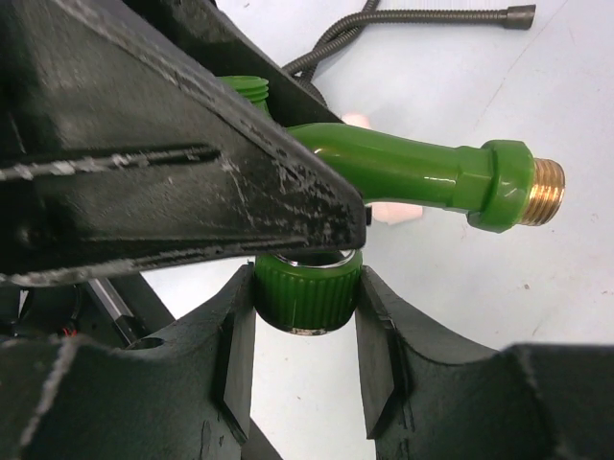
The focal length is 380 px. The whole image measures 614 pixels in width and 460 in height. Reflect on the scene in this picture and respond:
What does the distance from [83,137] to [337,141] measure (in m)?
0.064

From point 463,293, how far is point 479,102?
19.7 centimetres

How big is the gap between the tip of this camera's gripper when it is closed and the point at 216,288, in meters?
0.250

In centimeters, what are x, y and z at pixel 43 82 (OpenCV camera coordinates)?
(-5.3, -3.0, 7.4)

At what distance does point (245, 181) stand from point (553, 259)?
32.6 centimetres

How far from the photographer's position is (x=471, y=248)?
13.19 inches

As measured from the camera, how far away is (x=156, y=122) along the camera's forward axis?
0.247 ft

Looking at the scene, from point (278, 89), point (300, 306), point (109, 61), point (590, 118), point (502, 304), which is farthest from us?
point (590, 118)

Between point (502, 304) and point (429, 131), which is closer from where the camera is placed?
point (502, 304)

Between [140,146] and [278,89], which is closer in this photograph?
[140,146]

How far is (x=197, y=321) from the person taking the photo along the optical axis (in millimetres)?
92

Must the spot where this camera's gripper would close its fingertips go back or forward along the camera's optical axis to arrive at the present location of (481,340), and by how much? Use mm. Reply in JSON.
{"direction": "forward", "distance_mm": 160}

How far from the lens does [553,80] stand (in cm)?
36.7

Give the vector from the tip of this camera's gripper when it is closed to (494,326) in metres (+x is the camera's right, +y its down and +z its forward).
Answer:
(0.154, 0.062, 0.161)

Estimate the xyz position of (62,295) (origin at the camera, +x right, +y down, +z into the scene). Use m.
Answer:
(-0.251, 0.064, 0.375)

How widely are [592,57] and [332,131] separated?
15.62 inches

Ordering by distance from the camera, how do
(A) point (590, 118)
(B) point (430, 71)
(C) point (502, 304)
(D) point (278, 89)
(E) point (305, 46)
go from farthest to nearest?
(E) point (305, 46) → (B) point (430, 71) → (A) point (590, 118) → (C) point (502, 304) → (D) point (278, 89)

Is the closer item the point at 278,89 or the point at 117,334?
the point at 278,89

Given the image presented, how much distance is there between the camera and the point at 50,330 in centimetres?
36.5

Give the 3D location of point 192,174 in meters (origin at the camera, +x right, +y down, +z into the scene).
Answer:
(-0.025, -0.012, 0.080)

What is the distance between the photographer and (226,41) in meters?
0.124

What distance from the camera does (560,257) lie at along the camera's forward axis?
31.6cm

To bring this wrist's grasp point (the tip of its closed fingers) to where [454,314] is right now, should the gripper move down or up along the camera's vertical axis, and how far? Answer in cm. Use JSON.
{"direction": "down", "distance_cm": 5.4}

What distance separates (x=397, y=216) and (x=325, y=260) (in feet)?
0.747

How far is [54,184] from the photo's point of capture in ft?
0.276

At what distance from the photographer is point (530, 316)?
30.7cm

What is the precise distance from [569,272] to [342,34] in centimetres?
33.3
